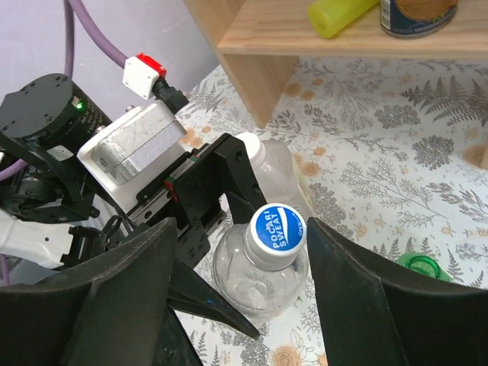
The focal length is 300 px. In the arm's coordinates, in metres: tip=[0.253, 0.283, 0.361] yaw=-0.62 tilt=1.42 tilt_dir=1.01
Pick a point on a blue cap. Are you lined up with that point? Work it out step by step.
Blue cap: pixel (278, 236)
Going straight down, the gripper lands at: (248, 231)
Gap right in the picture ≈ 0.014 m
Gap up in the picture ≈ -0.004 m
Picture right, in the arm's axes = (cos(yaw), sin(yaw)) = (cos(-0.62), sin(-0.62)) = (0.814, -0.581)
Picture up, in the arm's axes = (-sin(yaw), cos(yaw)) = (0.581, 0.814)
Move = gap right × picture right + gap up × picture up = 0.014 × (0.814, -0.581) + (-0.004) × (0.581, 0.814) = (0.009, -0.011) m
New position = tip + move = (0.253, 0.283) + (0.009, -0.011) = (0.262, 0.272) m
Length of the move = √(0.009² + (-0.011)²) = 0.014 m
Lined up (within 0.02 m)? 0.014 < 0.02, so yes
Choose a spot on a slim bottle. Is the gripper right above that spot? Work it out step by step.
Slim bottle: pixel (271, 164)
Going straight down, the gripper lands at: (248, 231)
Gap right in the picture ≈ -0.026 m, after correcting for the viewing angle (in raw pixels, the point is right of the landing spot)
Gap up in the picture ≈ 0.133 m
Picture right, in the arm's axes = (cos(yaw), sin(yaw)) = (cos(-0.62), sin(-0.62)) = (0.814, -0.581)
Picture up, in the arm's axes = (-sin(yaw), cos(yaw)) = (0.581, 0.814)
Move = gap right × picture right + gap up × picture up = -0.026 × (0.814, -0.581) + 0.133 × (0.581, 0.814) = (0.056, 0.123) m
New position = tip + move = (0.253, 0.283) + (0.056, 0.123) = (0.309, 0.406) m
Length of the move = √(0.056² + 0.123²) = 0.135 m
Lined up (within 0.02 m)? 0.135 ≥ 0.02, so no
